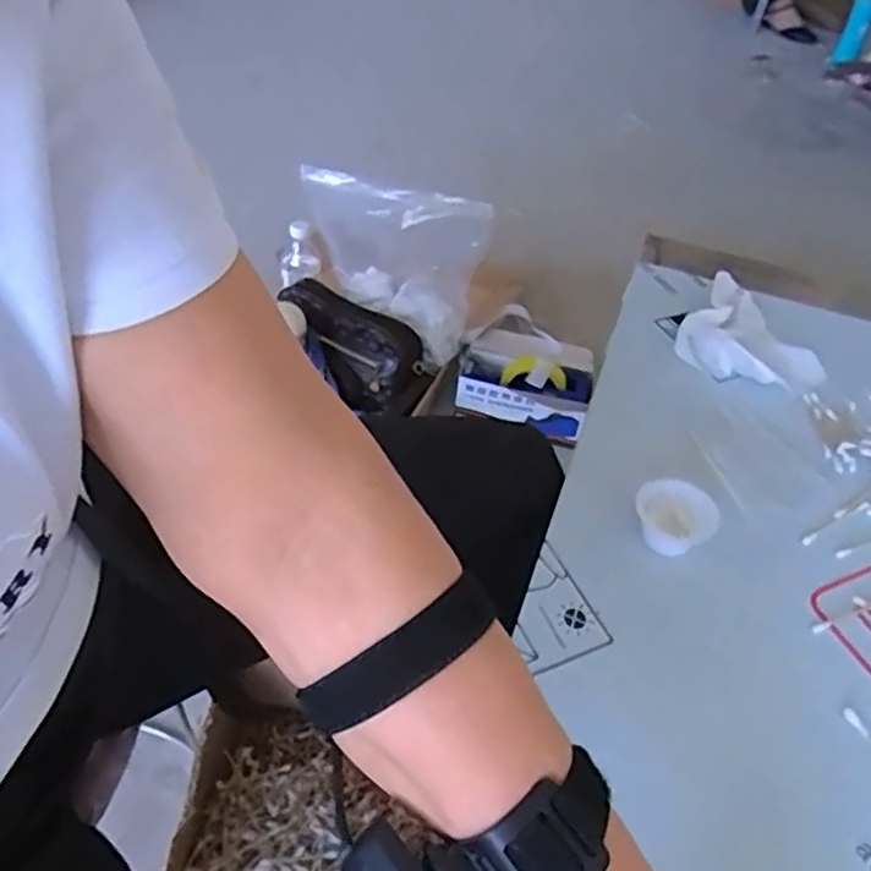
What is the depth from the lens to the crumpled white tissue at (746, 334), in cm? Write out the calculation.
Edge pixels: (714, 278), (824, 381)
Actual size across the view ≈ 13.6 cm
Apparent size = sqrt((824 - 714)^2 + (381 - 278)^2) = 151 px
Focal length ≈ 750 px
Distance = focal length * actual size / apparent size = 750 * 13.6 / 151 = 67.5 cm
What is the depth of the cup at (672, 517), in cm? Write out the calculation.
Edge pixels: (637, 515), (720, 515)
Actual size across the view ≈ 5.7 cm
Apparent size = 720 - 637 = 83 px
Distance = focal length * actual size / apparent size = 750 * 5.7 / 83 = 51.5 cm
